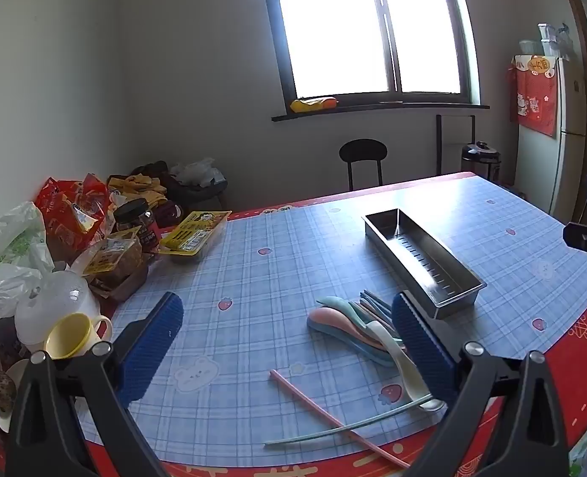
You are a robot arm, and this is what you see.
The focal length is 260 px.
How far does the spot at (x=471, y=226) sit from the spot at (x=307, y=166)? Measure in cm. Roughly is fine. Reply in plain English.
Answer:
About 104 cm apart.
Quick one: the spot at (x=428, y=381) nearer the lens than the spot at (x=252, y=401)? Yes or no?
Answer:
yes
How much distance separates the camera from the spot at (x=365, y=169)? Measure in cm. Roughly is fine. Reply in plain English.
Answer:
The depth is 143 cm.
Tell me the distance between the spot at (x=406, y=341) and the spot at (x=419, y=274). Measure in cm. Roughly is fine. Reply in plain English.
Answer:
I'd say 36 cm.
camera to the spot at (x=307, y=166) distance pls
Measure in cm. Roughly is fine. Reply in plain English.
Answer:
Its depth is about 140 cm.
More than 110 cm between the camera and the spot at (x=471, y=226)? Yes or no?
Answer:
no
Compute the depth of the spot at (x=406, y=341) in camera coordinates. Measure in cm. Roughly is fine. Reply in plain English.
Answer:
It's about 9 cm away.
